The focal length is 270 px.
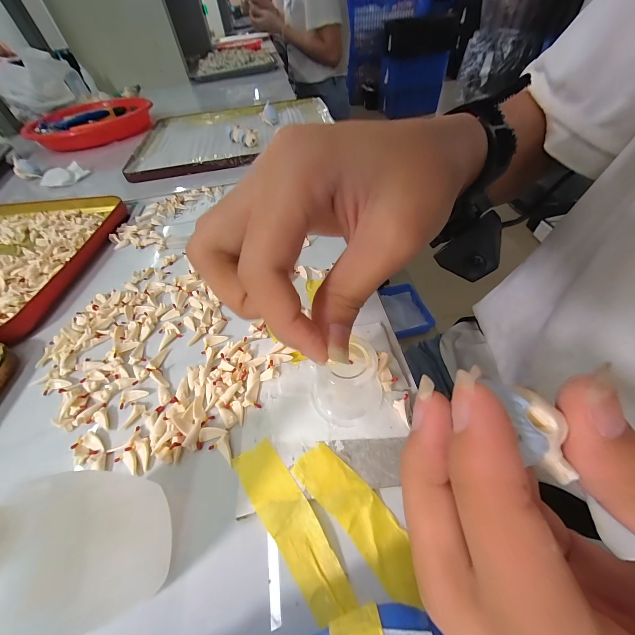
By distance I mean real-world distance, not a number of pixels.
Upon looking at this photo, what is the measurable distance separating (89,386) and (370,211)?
0.629 feet

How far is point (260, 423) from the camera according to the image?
0.471 ft

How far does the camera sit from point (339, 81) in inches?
43.53

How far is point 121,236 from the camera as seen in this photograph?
27.5cm

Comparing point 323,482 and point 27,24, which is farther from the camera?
point 27,24

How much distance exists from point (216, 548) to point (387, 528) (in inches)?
2.89

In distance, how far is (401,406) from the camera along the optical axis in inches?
5.35

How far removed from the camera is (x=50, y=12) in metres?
0.769

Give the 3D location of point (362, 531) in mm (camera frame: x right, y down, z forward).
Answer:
(19, 91, 113)

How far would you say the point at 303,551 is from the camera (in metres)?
0.111

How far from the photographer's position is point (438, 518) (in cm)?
6.8

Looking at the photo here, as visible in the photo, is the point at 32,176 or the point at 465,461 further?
the point at 32,176

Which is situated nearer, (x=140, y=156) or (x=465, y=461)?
(x=465, y=461)

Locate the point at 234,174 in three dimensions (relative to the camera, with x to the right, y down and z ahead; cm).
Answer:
(-11.4, -19.6, 36.8)

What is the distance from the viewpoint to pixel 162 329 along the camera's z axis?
193 millimetres

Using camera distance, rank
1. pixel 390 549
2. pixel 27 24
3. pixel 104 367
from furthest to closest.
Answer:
pixel 27 24, pixel 104 367, pixel 390 549

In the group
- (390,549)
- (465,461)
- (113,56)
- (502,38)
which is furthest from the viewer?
(502,38)

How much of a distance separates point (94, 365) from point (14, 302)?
4.39 inches

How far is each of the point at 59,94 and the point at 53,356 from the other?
0.706 metres

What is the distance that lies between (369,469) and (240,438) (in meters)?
0.067

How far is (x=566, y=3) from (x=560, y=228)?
1.772 meters

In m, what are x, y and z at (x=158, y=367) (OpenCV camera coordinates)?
(-0.103, 0.032, 0.173)

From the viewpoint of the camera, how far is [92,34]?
784mm
